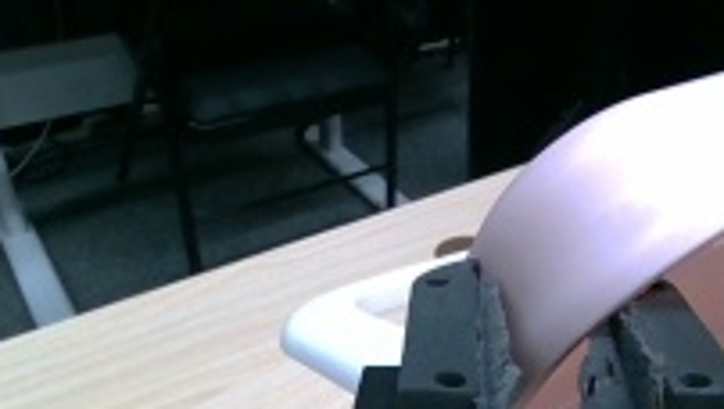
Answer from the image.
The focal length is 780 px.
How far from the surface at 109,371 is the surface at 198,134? about 884 millimetres
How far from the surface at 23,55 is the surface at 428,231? about 1267 millimetres
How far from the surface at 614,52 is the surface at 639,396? about 1294 millimetres
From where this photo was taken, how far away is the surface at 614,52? about 1281 millimetres
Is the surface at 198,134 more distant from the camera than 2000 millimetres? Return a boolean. false
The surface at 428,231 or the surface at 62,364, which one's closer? the surface at 62,364
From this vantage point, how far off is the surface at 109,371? about 476 millimetres
